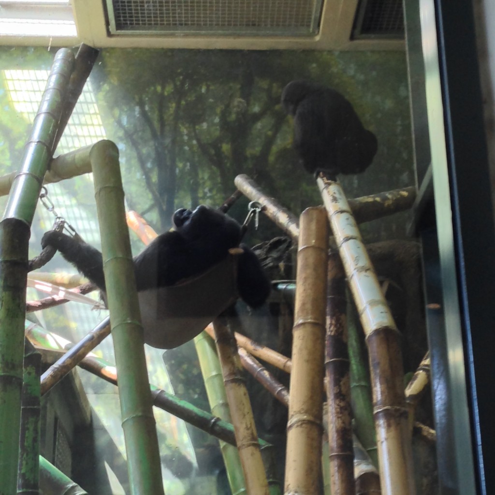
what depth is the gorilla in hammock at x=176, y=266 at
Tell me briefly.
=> Roughly 16.1 ft from the viewpoint.
